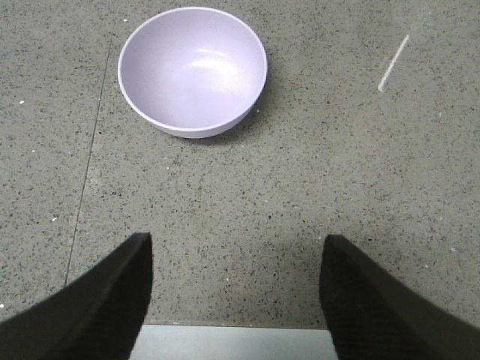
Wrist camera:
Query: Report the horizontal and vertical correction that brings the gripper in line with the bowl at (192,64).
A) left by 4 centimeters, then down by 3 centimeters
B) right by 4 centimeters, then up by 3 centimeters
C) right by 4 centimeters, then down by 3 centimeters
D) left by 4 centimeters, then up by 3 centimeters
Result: D
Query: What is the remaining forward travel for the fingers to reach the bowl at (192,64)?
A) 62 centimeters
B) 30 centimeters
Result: B
